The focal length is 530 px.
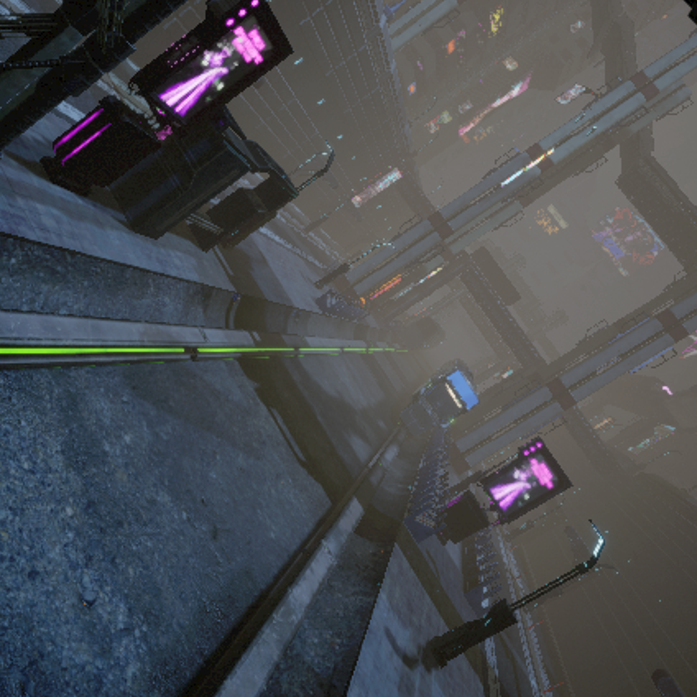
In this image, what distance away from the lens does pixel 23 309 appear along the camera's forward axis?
968 centimetres

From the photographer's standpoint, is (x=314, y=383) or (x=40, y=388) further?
(x=314, y=383)

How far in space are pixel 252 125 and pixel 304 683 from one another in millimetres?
33476

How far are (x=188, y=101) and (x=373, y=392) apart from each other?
1079 inches

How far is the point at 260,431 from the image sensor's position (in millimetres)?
16473

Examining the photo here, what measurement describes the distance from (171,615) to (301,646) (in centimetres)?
363

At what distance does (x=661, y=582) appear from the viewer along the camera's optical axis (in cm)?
3521

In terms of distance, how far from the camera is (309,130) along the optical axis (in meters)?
40.0

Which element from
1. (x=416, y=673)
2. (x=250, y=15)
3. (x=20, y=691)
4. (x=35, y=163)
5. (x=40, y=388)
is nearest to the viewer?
(x=20, y=691)

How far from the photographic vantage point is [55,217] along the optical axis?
34.5ft

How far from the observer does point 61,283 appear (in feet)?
34.8

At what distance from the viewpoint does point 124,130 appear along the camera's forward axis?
10866 millimetres

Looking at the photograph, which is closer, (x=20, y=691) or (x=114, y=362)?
(x=20, y=691)

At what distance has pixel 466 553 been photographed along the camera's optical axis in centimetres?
2617

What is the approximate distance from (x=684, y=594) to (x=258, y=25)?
37.6m

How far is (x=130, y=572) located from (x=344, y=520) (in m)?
8.35

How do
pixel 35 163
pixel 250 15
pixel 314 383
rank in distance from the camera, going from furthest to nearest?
pixel 314 383 > pixel 35 163 > pixel 250 15

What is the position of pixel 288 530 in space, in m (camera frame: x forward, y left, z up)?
(14.54, 1.63, -4.74)

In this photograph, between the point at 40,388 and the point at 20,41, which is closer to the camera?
the point at 40,388

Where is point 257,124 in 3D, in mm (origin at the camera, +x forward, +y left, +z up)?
(35344, 6453, 15824)

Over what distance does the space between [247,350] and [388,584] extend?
869 cm

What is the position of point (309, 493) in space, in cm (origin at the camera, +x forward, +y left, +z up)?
(1715, 125, -449)

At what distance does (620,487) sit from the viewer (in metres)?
51.2
